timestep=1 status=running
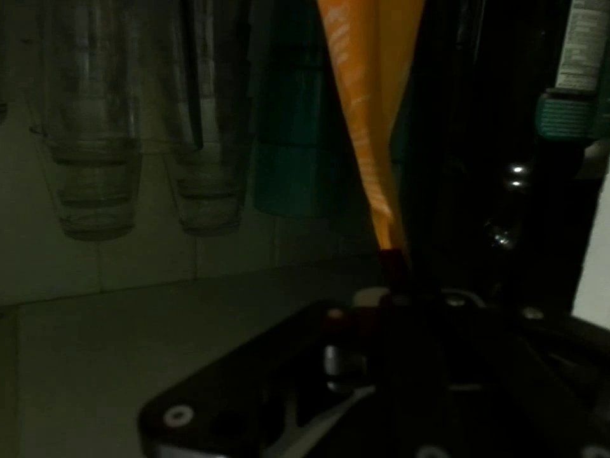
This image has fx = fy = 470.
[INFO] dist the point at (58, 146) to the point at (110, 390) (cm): 16.5
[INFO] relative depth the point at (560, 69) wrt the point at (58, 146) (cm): -9.1
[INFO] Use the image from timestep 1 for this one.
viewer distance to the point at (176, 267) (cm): 43.8
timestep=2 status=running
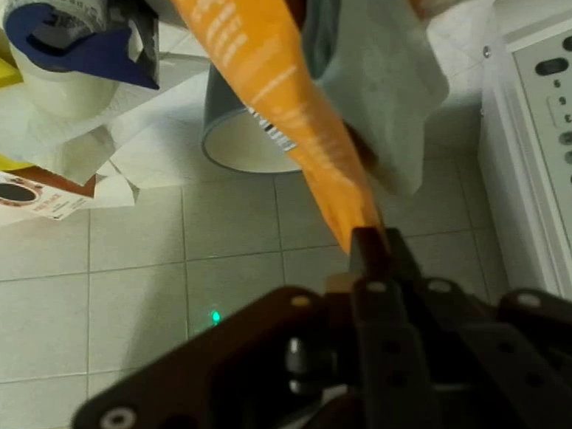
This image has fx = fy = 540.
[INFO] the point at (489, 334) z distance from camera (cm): 10.2
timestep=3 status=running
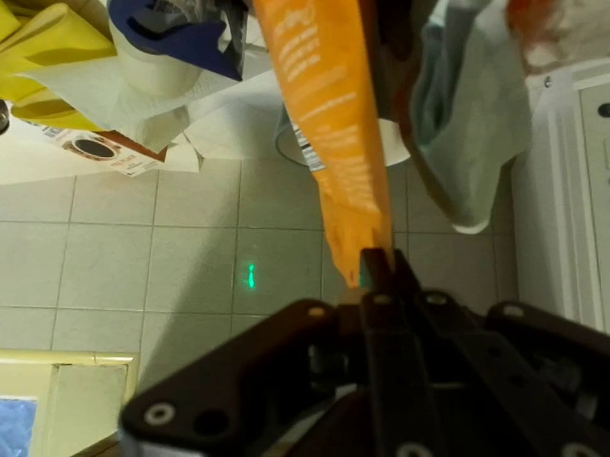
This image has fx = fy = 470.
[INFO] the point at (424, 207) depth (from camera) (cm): 59.8
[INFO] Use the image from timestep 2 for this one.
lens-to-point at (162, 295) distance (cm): 62.6
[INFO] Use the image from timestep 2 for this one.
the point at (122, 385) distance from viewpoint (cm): 9.4
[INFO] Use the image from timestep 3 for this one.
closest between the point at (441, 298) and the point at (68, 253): point at (441, 298)
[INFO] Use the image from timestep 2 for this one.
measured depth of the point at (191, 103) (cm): 47.4
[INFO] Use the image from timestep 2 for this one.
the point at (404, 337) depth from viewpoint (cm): 10.1
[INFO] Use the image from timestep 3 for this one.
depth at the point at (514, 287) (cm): 57.3
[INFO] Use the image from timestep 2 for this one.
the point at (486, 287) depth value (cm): 58.7
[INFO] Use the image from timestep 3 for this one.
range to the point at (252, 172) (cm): 63.5
